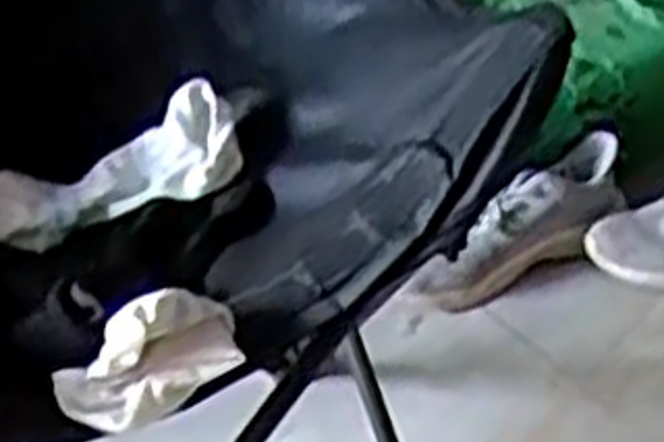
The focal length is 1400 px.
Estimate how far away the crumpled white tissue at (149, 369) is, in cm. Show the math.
Opposite edges: (67, 416), (225, 304)
True size ≈ 10.5 cm
Size in the image = sqrt((225 - 67)^2 + (416 - 304)^2) = 194 px
Depth = focal length * true size / size in the image = 1400 * 10.5 / 194 = 75.8 cm
